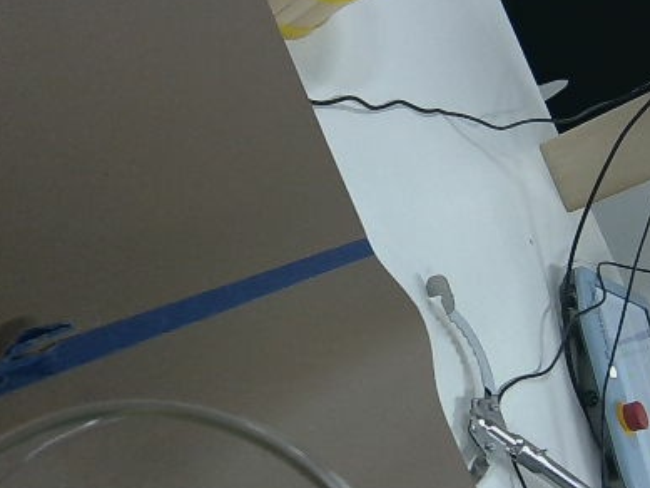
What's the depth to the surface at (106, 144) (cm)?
29.7 centimeters
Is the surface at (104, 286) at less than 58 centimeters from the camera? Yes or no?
yes
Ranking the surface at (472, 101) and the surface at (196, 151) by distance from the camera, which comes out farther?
the surface at (472, 101)
